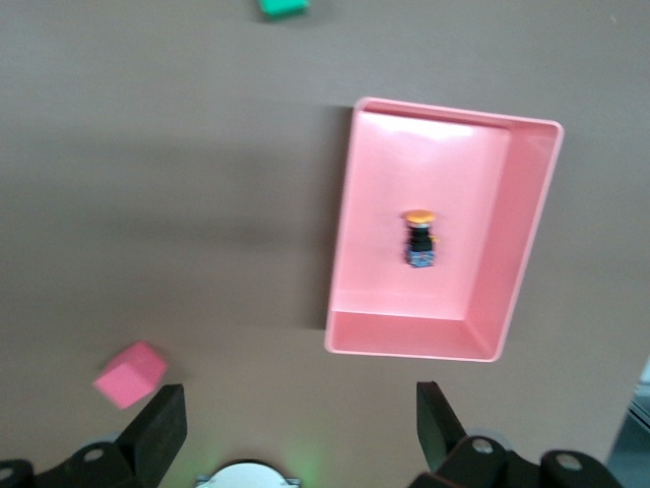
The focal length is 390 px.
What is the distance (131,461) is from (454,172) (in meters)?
0.532

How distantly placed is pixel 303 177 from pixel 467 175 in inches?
9.24

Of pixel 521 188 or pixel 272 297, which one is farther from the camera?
pixel 272 297

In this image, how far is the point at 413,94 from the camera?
1.713 ft

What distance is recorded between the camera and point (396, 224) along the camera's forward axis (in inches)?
22.75

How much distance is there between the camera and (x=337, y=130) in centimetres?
53.2

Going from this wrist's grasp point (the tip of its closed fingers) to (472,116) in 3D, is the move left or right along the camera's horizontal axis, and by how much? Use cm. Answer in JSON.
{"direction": "right", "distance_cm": 18.8}

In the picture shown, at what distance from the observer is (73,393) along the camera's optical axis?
64.0cm

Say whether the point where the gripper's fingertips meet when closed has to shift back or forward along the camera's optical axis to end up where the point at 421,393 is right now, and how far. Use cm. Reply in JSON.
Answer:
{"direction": "back", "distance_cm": 2.2}

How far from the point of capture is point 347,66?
0.507m

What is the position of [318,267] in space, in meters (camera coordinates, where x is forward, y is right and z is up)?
(0.593, -0.014, -0.034)

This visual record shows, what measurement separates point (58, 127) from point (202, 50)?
0.709 ft

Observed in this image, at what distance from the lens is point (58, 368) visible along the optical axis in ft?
2.044

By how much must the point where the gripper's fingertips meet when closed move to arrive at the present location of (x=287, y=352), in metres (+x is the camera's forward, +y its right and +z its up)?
(0.473, -0.053, -0.113)

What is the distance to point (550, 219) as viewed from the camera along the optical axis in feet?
1.932

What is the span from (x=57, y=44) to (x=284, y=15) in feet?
0.928

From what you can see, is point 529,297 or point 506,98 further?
point 529,297

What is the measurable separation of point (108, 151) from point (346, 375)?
49.2cm

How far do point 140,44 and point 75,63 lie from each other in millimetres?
86

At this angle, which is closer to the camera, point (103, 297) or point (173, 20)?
point (173, 20)

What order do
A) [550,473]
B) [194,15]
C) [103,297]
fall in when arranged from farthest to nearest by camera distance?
1. [103,297]
2. [194,15]
3. [550,473]

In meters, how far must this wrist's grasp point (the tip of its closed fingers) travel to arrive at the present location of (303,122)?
0.427

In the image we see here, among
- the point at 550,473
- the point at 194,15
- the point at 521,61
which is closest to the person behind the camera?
the point at 550,473

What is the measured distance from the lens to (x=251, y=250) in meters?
0.579

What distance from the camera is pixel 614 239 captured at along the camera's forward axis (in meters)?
0.605

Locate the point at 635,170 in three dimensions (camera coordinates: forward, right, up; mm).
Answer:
(571, 452, 111)

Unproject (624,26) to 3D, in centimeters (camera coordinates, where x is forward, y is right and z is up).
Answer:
(50.9, 38.6, 28.5)
